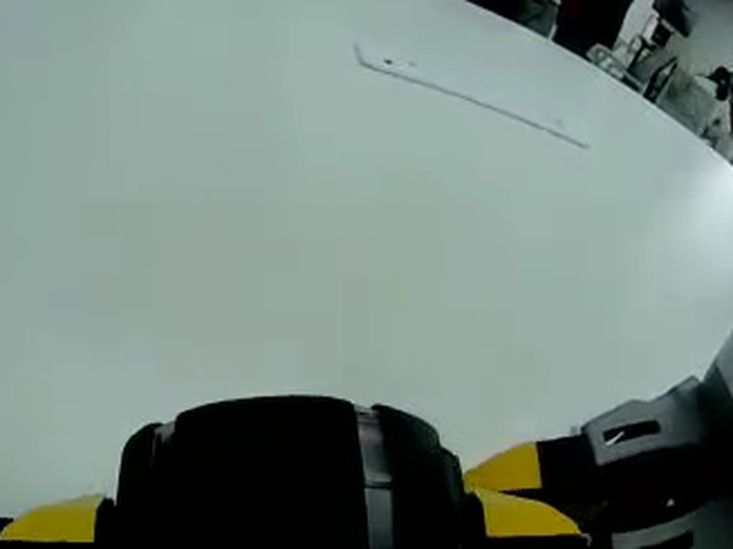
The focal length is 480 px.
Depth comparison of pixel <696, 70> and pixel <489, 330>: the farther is pixel <696, 70>.
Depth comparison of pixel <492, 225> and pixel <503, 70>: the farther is pixel <503, 70>.
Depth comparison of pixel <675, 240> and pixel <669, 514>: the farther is pixel <675, 240>.
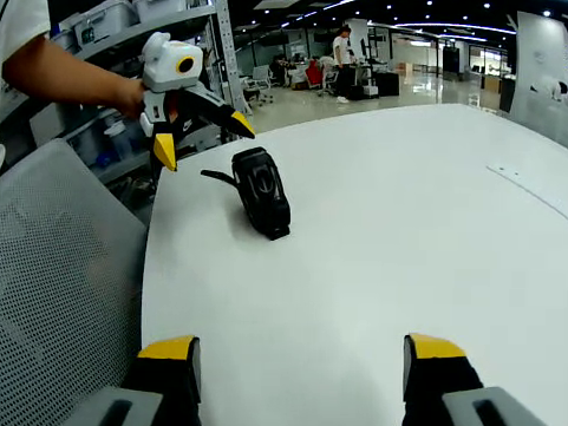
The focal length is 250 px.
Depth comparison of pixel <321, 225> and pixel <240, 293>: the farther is pixel <321, 225>.
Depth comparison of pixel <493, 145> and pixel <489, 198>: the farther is pixel <493, 145>.
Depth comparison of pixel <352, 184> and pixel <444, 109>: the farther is pixel <444, 109>.
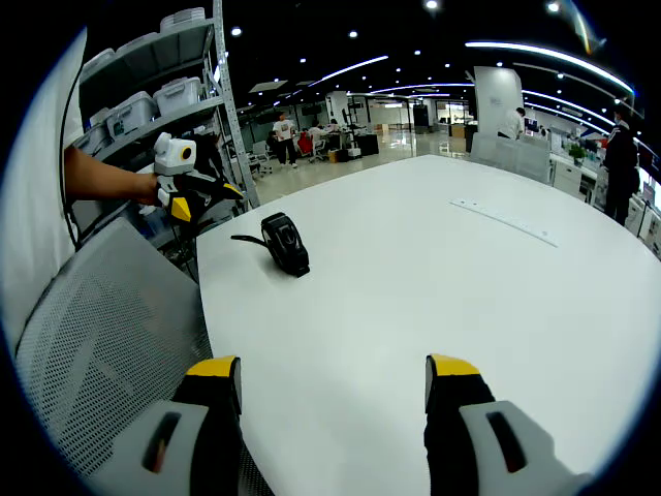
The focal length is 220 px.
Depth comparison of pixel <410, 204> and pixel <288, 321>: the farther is pixel <410, 204>.
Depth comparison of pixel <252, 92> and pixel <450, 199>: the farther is pixel <252, 92>.
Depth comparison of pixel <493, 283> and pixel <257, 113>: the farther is pixel <257, 113>.
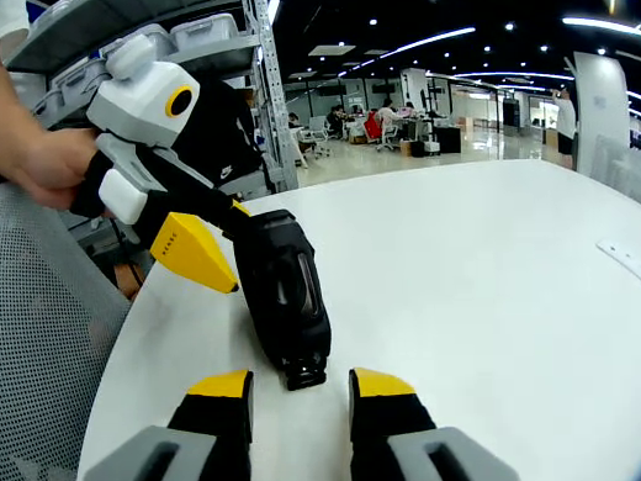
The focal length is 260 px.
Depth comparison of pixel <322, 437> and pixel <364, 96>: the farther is pixel <364, 96>.
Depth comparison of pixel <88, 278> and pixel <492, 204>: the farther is pixel <492, 204>.
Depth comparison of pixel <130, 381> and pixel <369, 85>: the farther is pixel <369, 85>.
